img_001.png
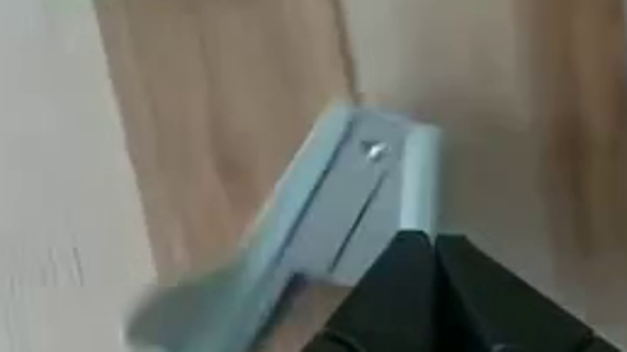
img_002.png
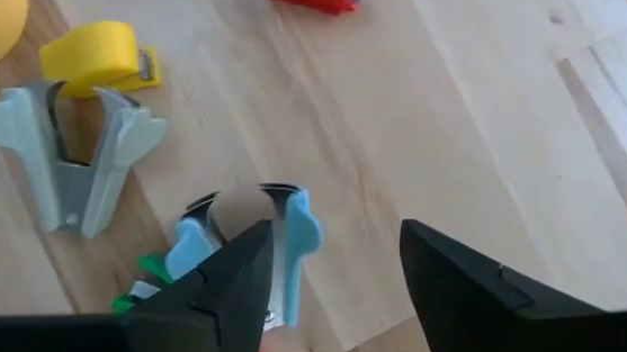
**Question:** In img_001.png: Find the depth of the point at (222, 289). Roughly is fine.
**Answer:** Depth: 131mm.

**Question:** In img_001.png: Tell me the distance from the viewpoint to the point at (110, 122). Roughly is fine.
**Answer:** The depth is 140mm.

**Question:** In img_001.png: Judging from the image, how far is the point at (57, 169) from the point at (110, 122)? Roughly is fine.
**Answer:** They're about 14mm apart.

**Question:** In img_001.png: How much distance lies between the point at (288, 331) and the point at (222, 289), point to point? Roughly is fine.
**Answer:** They're about 13mm apart.

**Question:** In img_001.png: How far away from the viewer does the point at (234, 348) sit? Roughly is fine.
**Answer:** The depth is 129mm.

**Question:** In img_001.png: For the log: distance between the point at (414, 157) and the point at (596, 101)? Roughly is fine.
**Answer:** About 29mm.

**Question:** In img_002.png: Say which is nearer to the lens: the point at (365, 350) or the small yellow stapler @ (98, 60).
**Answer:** The nearer one is the small yellow stapler @ (98, 60).

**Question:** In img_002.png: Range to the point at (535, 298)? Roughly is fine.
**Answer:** The point at (535, 298) sits about 62mm away.

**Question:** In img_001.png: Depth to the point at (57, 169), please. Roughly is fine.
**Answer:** About 145mm from the camera.

